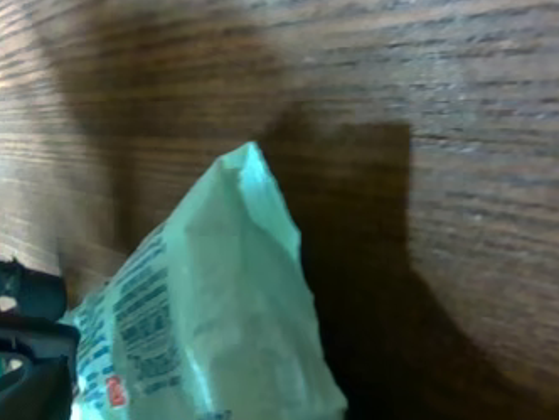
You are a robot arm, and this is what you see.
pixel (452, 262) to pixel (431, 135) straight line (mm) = 17
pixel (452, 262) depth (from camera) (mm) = 76
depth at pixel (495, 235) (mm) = 72
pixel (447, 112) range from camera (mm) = 71
